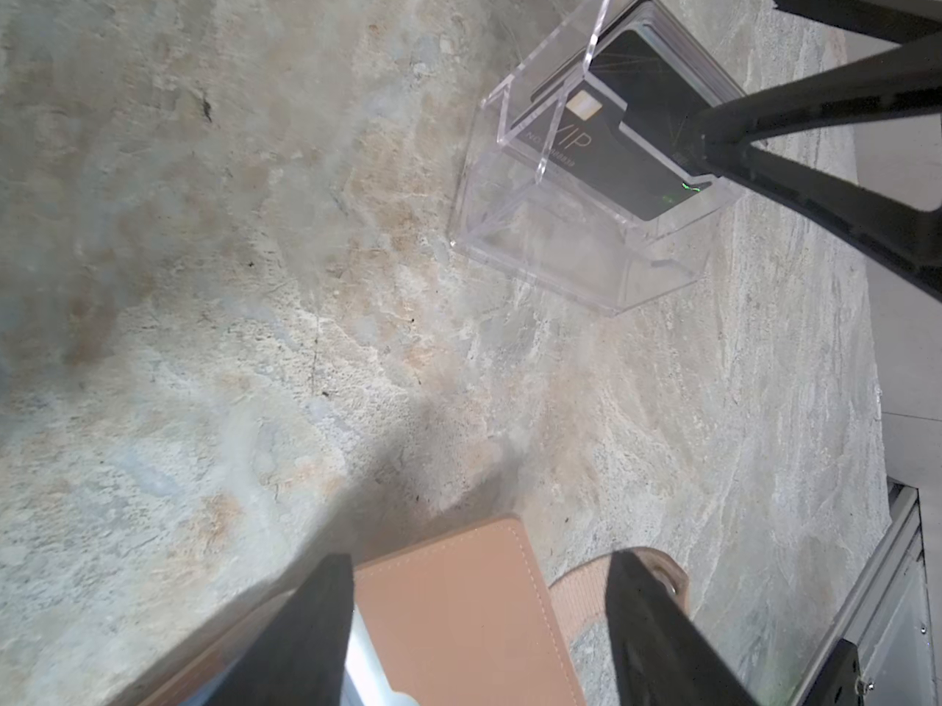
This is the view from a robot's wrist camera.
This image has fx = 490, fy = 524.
how far left or right do the fingers have to go to be in line with the black card @ column 632, row 131
I need it in centimeters. Return JSON. Count left as positive. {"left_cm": -5.3}
On the wrist camera, does the arm need to shift up or down to be pointed dead at the black card @ column 632, row 131? Return JSON. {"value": "up"}
